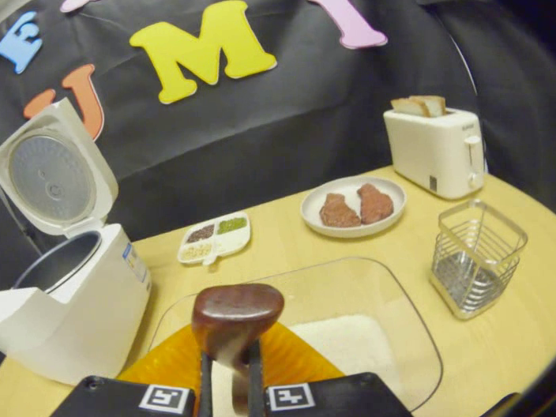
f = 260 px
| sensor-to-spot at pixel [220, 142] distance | 668 mm. |
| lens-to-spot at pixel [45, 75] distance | 420 mm. |
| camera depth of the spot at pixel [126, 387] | 52 mm. |
